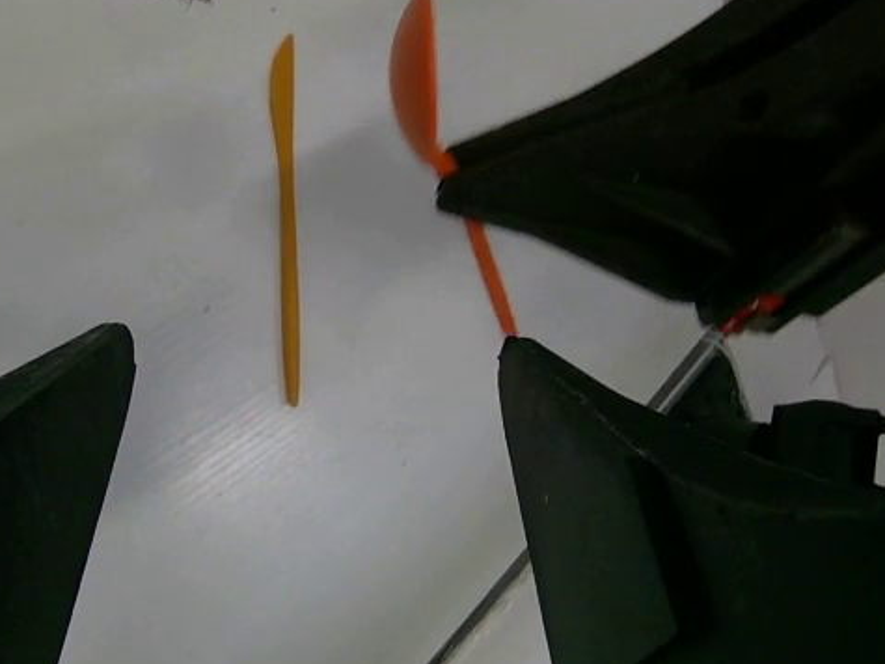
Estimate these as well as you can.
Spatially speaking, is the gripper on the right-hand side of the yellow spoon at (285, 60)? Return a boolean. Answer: True
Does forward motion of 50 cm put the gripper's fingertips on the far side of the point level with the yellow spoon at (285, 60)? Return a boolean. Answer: True
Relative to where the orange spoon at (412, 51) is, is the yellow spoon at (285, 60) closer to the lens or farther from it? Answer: farther
